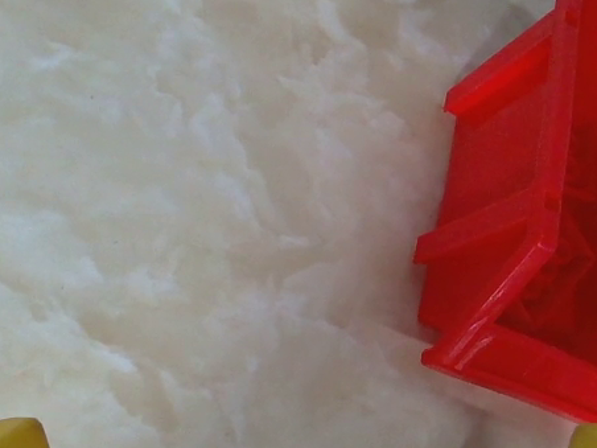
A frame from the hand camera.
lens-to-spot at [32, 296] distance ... 17.6 cm
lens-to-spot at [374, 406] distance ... 21.6 cm
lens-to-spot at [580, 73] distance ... 26.4 cm
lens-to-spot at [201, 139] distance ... 22.0 cm
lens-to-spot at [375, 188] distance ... 25.1 cm
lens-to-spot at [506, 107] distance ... 24.0 cm
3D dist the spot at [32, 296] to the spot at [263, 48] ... 14.9 cm
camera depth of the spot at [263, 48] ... 24.8 cm
